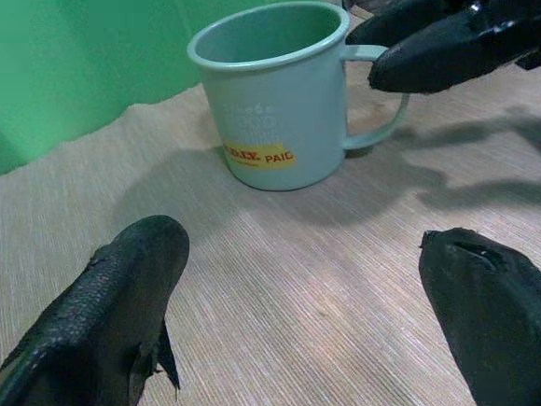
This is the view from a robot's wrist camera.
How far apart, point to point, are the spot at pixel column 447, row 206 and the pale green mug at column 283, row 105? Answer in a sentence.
Taking depth into account, the spot at pixel column 447, row 206 and the pale green mug at column 283, row 105 are 9.7 centimetres apart.
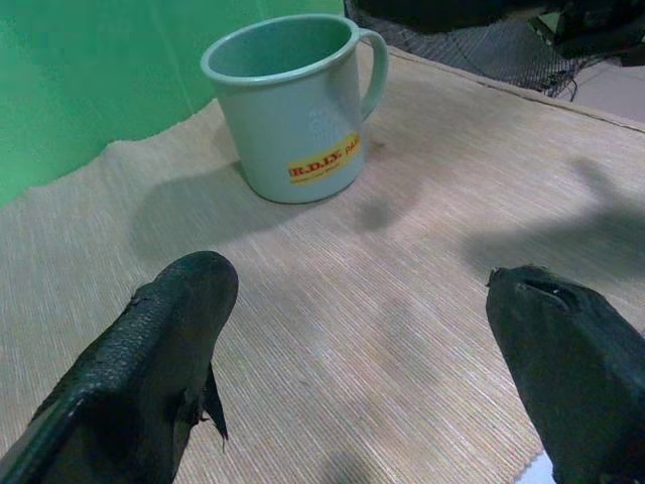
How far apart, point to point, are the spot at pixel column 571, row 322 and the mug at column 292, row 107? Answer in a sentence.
Taking depth into account, the spot at pixel column 571, row 322 and the mug at column 292, row 107 are 15.9 centimetres apart.
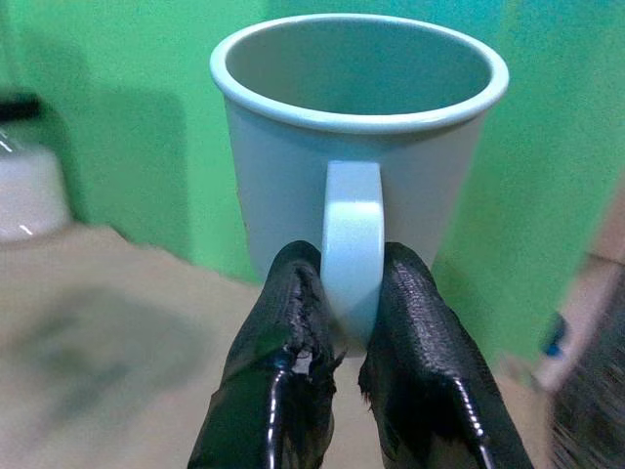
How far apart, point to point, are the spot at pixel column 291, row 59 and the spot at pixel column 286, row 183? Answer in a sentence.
Taking depth into account, the spot at pixel column 291, row 59 and the spot at pixel column 286, row 183 are 6.8 centimetres apart.
